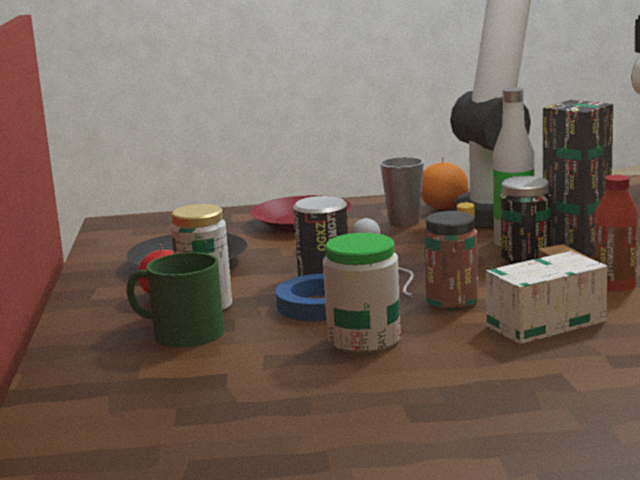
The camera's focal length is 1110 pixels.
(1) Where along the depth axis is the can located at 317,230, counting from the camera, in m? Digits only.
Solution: 1.51
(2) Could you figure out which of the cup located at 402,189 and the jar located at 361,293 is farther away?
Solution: cup
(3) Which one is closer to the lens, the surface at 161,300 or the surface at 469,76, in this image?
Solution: surface at 161,300
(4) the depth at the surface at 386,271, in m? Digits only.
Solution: 1.28
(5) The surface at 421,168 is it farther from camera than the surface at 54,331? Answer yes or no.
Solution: Yes
